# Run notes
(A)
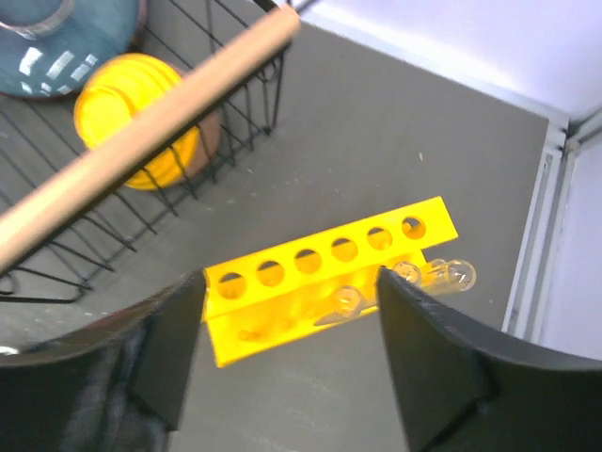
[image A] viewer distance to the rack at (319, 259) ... 30.3 cm
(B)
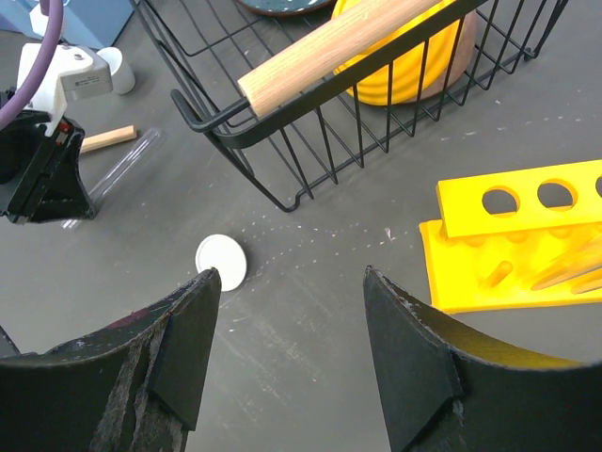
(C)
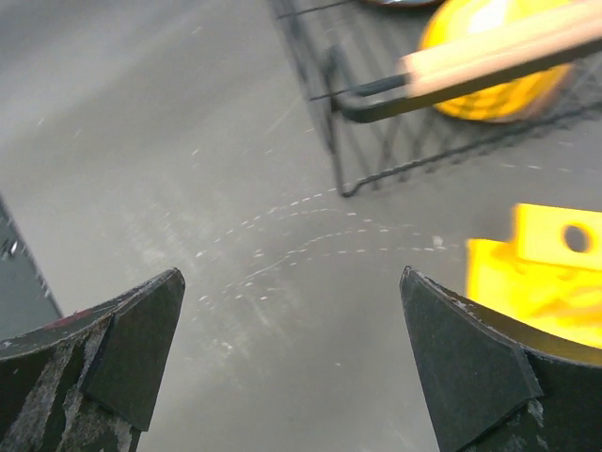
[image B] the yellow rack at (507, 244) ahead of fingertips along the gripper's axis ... 9.5 cm
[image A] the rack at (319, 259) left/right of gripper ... right
